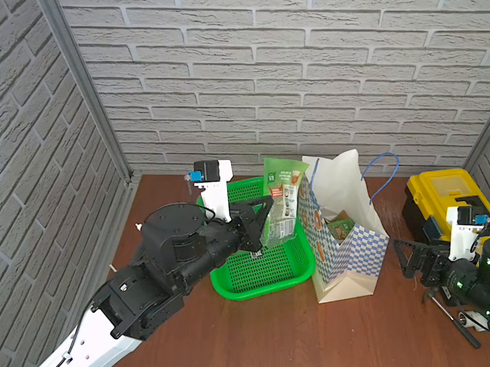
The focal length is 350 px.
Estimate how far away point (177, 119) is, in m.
1.102
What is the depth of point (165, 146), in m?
1.175
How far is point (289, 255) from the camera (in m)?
1.015
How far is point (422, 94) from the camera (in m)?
1.029
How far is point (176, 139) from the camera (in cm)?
115.6
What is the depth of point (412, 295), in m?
0.951
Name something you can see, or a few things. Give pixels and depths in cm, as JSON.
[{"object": "small hammer black handle", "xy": [431, 292], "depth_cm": 94.5}]
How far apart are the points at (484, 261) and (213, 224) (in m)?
0.390
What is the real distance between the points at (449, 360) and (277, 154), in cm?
77.7
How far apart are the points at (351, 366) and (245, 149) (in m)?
0.729
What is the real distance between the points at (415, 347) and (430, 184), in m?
0.427
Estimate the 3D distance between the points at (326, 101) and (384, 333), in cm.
66.2
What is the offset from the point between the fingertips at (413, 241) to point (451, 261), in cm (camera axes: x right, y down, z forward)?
2.4, 2.4, -10.2
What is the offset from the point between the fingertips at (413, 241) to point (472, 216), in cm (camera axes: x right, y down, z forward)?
4.6, -5.1, -12.3
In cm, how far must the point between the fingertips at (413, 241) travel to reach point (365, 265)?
18.4
